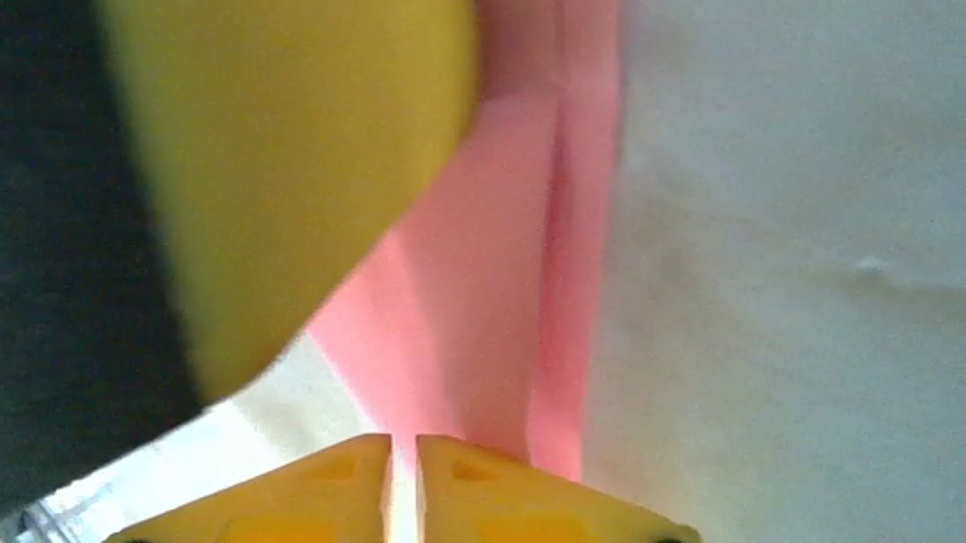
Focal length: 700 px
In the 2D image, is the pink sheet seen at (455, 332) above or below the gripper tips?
above
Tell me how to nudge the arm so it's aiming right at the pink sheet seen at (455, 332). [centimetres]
right 0.6, up 1.8
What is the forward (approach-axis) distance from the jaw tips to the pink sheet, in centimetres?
0.6
